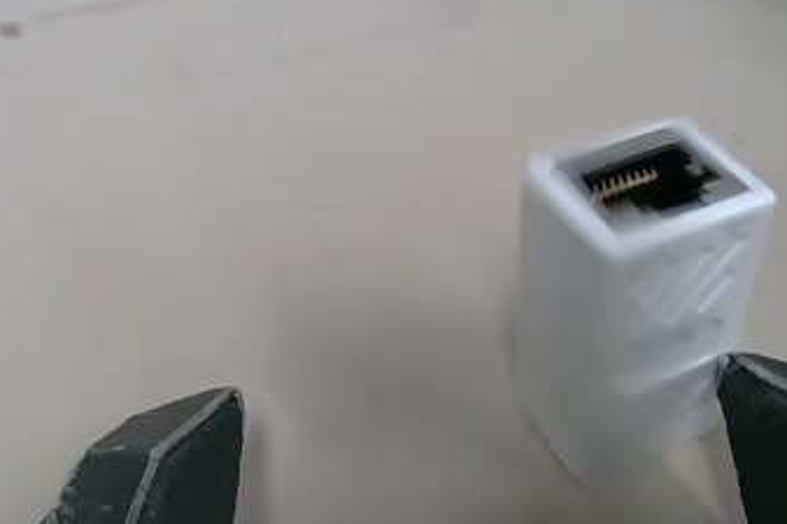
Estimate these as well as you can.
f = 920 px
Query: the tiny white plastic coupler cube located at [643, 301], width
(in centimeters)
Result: approximately 2.4 centimeters
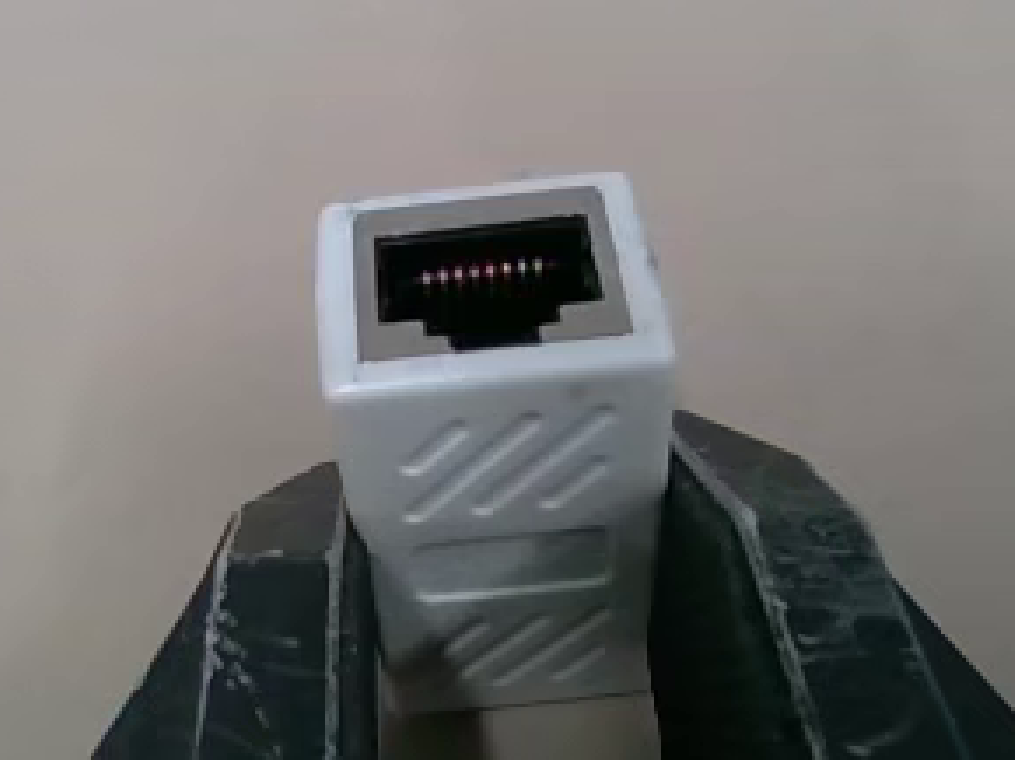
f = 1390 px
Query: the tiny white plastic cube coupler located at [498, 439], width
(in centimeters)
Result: approximately 2.0 centimeters
